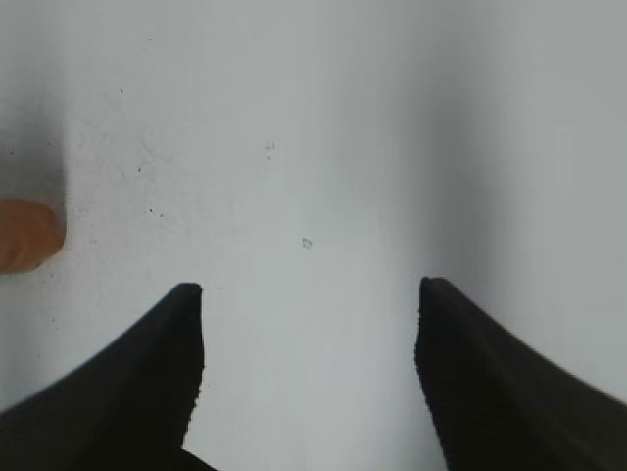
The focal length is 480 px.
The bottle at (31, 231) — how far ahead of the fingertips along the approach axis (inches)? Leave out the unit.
9.3
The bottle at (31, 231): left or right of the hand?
left
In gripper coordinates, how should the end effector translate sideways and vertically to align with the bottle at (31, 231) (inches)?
left by 8.2; down by 3.5
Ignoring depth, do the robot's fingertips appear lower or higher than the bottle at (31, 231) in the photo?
lower
